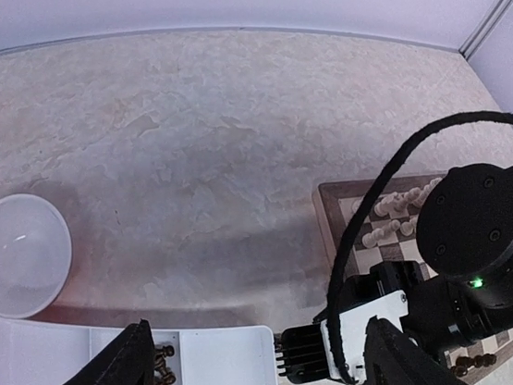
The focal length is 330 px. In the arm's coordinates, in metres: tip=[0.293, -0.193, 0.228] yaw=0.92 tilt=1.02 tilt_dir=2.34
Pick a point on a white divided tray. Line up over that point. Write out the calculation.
White divided tray: at (217, 363)
Where the gripper would land: (206, 350)
Error right in the image ~ 0.010 m
Error up in the image ~ -0.012 m
Image right, in the arm's axes = (cos(yaw), sin(yaw)) = (cos(0.92), sin(0.92)) = (0.606, 0.796)
Image up, in the arm's axes = (-sin(yaw), cos(yaw)) = (-0.796, 0.606)
Move = error right * image right + error up * image up = 0.010 * (0.606, 0.796) + (-0.012) * (-0.796, 0.606) = (0.016, 0.001) m
New position = tip + move = (0.293, -0.193) + (0.016, 0.001) = (0.309, -0.192) m
Distance to move = sqrt(0.016**2 + 0.001**2) = 0.016 m
Lined up already (within 0.02 m)? 0.016 < 0.02, so yes
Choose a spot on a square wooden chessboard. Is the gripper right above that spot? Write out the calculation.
Square wooden chessboard: at (334, 198)
Where the gripper would land: (206, 350)
Error right in the image ~ 0.136 m
Error up in the image ~ 0.161 m
Image right, in the arm's axes = (cos(yaw), sin(yaw)) = (cos(0.92), sin(0.92)) = (0.606, 0.796)
Image up, in the arm's axes = (-sin(yaw), cos(yaw)) = (-0.796, 0.606)
Move = error right * image right + error up * image up = 0.136 * (0.606, 0.796) + 0.161 * (-0.796, 0.606) = (-0.046, 0.206) m
New position = tip + move = (0.293, -0.193) + (-0.046, 0.206) = (0.247, 0.013) m
Distance to move = sqrt((-0.046)**2 + 0.206**2) = 0.211 m
Lined up (within 0.02 m)? 0.211 >= 0.02, so no
